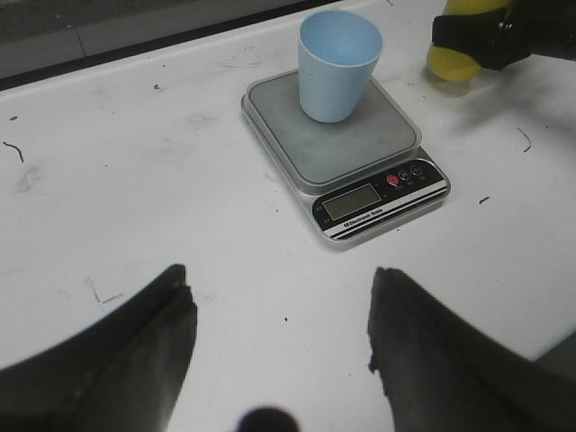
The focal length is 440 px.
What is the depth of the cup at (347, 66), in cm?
38.7
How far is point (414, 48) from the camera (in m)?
0.58
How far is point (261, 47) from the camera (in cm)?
55.7
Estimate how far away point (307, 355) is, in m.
0.35
